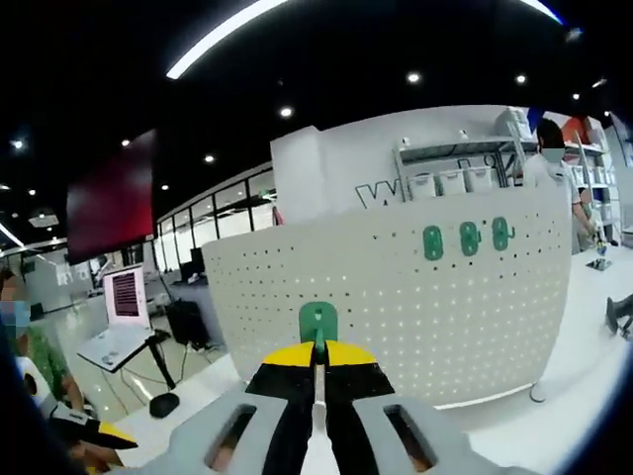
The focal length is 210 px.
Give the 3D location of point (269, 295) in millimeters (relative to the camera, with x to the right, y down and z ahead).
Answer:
(-90, 91, 358)

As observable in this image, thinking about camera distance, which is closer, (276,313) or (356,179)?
(276,313)

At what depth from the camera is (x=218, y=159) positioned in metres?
3.54

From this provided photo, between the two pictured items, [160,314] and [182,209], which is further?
[182,209]

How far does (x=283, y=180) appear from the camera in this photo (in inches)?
109.98

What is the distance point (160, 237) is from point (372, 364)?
679.9cm

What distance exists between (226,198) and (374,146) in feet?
10.62

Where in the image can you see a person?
[547,148]

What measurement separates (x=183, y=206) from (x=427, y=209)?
599.9 centimetres

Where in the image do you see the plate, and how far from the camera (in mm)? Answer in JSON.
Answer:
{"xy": [396, 297], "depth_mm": 273}

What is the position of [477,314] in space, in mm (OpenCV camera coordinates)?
(226, 100, 226)

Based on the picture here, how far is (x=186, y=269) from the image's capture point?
2448 mm

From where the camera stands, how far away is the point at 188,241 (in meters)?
4.81

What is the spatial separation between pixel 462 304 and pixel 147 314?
0.86m

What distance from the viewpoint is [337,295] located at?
12.09 inches

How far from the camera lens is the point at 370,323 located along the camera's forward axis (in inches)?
11.50

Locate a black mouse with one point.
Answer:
[164, 405]

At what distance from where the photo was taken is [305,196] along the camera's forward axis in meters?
2.70

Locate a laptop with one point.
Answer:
(124, 307)

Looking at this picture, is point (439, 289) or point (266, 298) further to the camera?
point (266, 298)

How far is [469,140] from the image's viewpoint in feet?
5.31
